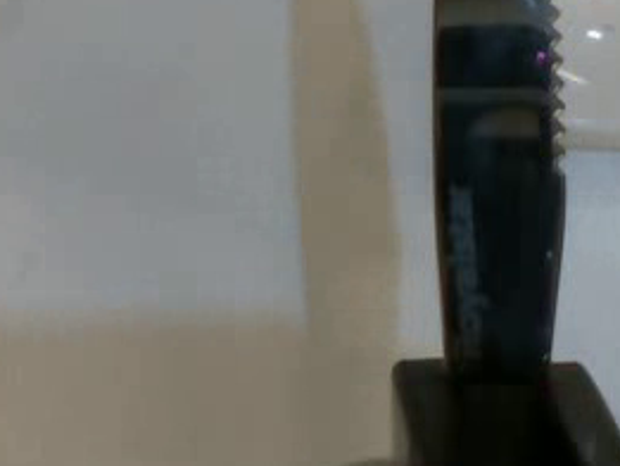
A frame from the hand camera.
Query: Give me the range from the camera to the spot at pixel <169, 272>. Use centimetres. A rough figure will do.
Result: 27 centimetres
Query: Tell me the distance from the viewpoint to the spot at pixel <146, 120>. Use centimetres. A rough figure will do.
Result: 27 centimetres
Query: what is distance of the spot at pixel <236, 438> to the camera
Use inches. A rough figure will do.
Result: 10 inches
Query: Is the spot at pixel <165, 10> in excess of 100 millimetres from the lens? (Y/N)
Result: Y
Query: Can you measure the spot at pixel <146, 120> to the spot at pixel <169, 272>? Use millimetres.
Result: 29 millimetres
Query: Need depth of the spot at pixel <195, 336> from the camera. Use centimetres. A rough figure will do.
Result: 27 centimetres
